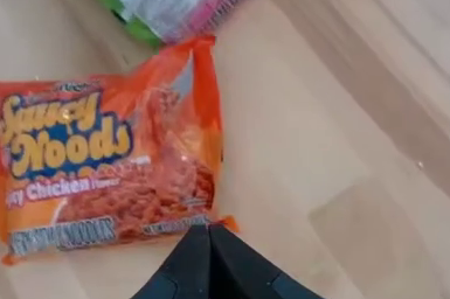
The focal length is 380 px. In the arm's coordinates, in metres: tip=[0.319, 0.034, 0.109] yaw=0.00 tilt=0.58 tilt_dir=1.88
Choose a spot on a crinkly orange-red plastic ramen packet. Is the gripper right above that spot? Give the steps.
Crinkly orange-red plastic ramen packet: pixel (103, 140)
Going straight down, the gripper lands at: (233, 242)
Offset right in the image ~ -0.065 m
Offset up in the image ~ 0.053 m
Image right, in the arm's axes = (cos(yaw), sin(yaw)) = (cos(0.00), sin(0.00)) = (1.000, 0.000)
Image up, in the arm's axes = (-sin(yaw), cos(yaw)) = (0.000, 1.000)
Move = offset right * image right + offset up * image up = -0.065 * (1.000, 0.000) + 0.053 * (0.000, 1.000) = (-0.065, 0.053) m
Target = tip + move = (0.319, 0.034) + (-0.065, 0.053) = (0.254, 0.087) m
Distance to move = sqrt((-0.065)**2 + 0.053**2) = 0.084 m
Lined up (within 0.02 m)? 0.084 >= 0.02, so no
